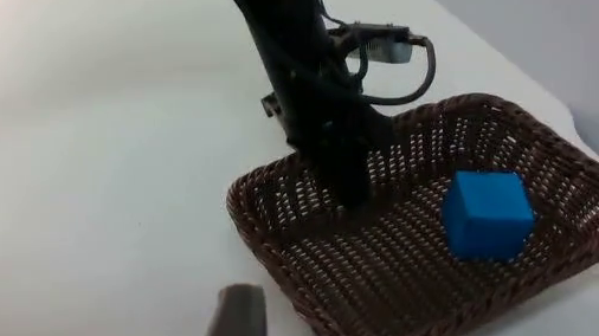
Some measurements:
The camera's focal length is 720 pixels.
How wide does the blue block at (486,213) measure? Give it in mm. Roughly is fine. 79
